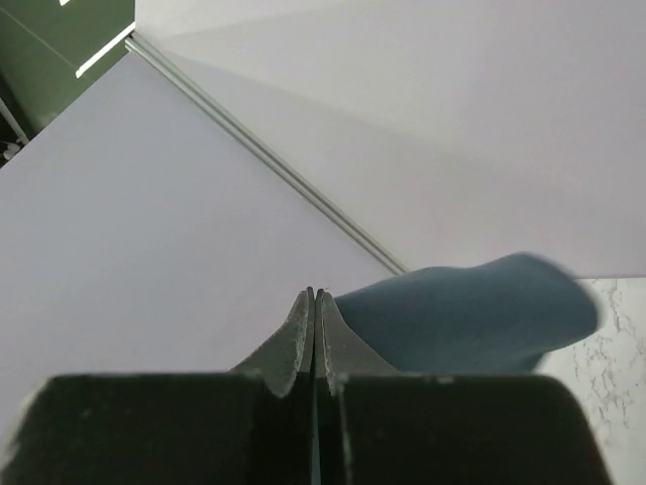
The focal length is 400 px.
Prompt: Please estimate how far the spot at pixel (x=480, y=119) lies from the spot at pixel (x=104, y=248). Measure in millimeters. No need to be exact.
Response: 741

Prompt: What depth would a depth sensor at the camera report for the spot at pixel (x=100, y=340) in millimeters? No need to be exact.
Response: 787

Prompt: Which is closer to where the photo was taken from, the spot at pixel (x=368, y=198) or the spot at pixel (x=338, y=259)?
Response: spot at pixel (x=368, y=198)

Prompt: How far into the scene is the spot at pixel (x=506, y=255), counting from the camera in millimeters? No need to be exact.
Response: 785

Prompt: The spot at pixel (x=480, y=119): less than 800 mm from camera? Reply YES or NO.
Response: YES.

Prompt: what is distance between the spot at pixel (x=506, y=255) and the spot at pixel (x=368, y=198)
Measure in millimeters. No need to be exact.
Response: 309

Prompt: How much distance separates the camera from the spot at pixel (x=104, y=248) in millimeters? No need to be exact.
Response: 808

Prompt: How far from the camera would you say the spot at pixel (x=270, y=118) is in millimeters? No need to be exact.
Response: 836

